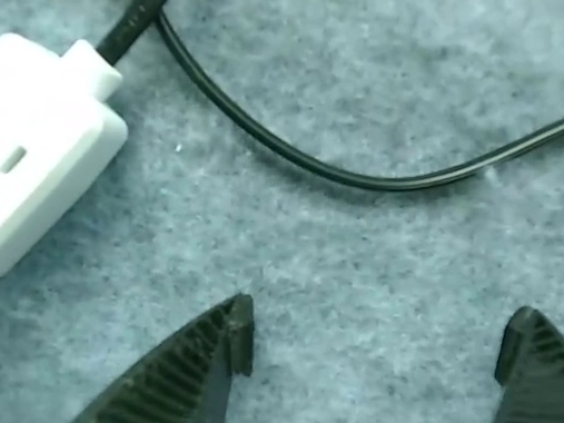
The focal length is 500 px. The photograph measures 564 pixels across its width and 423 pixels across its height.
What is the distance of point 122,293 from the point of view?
11.9 centimetres

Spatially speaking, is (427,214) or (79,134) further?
(427,214)

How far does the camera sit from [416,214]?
119 millimetres

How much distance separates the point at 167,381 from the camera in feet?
0.295

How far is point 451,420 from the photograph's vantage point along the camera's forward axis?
0.121 meters

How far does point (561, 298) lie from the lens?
12.1cm

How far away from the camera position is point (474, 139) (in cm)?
11.9

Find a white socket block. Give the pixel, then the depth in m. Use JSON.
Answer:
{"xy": [9, 155], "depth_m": 0.098}

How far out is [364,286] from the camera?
120 millimetres

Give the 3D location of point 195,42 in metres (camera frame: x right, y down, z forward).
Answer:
(-0.020, -0.039, 0.117)

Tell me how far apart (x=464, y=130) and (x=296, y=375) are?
0.071m

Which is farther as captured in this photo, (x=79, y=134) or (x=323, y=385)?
(x=323, y=385)

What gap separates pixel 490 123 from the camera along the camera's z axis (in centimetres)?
11.9

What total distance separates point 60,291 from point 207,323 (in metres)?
0.039

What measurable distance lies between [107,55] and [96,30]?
0.42 inches

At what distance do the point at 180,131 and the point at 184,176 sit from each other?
1.0 centimetres

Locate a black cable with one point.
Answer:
(393, 182)

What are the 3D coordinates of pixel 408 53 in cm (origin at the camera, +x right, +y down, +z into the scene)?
(3.0, -3.7, 11.8)
